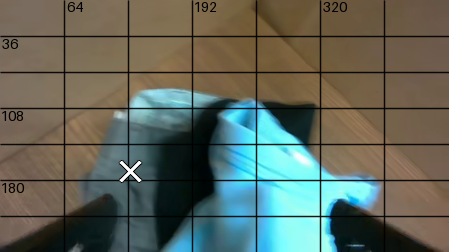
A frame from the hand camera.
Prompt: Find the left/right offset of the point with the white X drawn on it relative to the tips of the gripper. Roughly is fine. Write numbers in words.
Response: left: four inches

